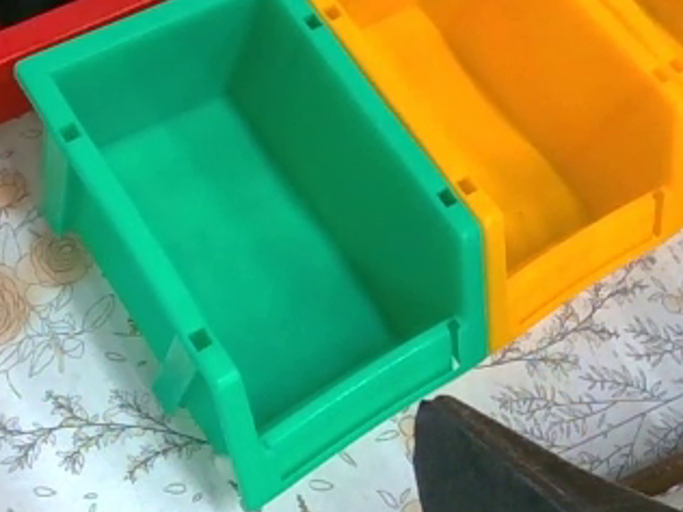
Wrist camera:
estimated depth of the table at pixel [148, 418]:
367 millimetres.
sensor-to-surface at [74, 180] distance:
345 millimetres.
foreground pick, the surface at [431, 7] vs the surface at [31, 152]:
The surface at [31, 152].
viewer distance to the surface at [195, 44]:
381 millimetres.
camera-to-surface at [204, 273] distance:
399 millimetres.
